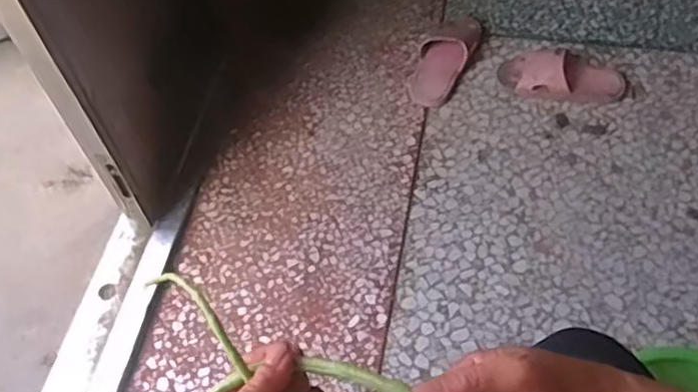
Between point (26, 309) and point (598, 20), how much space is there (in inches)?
42.54

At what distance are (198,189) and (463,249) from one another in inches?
16.89

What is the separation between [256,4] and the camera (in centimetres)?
117.9

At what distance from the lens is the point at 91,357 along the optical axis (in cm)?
95.2

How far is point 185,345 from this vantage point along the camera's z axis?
95.4 cm

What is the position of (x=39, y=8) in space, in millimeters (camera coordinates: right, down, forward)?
(-332, -201, 743)

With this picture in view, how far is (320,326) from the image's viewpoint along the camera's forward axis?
95.1 centimetres

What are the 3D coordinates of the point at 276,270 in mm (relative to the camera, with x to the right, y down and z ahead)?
(-107, 110, 1006)

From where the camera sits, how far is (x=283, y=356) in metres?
0.399

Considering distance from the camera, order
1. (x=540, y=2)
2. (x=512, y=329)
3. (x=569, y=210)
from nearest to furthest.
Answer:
1. (x=512, y=329)
2. (x=569, y=210)
3. (x=540, y=2)

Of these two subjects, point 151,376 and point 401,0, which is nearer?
point 151,376

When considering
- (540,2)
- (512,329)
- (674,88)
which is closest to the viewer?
(512,329)

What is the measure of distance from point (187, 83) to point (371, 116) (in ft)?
0.997

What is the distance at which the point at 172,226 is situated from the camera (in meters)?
1.057

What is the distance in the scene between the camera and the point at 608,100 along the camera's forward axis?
44.56 inches

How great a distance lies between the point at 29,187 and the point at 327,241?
0.525m

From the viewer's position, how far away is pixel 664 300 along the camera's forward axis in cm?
93.1

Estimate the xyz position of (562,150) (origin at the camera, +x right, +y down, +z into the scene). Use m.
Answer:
(0.344, -0.073, 1.087)

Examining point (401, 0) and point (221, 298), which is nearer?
point (221, 298)

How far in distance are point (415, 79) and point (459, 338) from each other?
0.482 m

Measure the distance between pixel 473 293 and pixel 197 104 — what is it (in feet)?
1.744

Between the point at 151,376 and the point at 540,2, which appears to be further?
the point at 540,2

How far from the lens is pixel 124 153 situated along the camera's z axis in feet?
3.127
